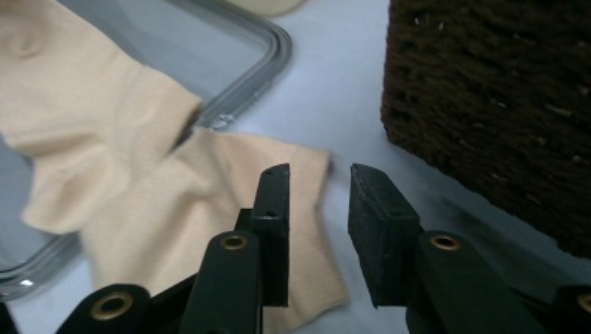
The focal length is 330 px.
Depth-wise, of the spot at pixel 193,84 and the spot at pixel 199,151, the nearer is the spot at pixel 199,151.
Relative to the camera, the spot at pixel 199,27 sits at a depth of 21.9 cm.
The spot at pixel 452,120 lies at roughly 11.7 cm from the camera.
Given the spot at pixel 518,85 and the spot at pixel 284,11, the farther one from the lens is the spot at pixel 284,11.
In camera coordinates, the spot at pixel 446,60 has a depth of 10.2 cm.
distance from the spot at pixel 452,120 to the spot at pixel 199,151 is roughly 10.5 cm
